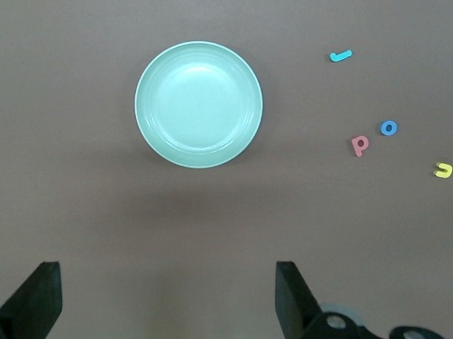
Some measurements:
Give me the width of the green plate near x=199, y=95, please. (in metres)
0.196 m
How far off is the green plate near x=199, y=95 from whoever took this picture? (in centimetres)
58.0 cm
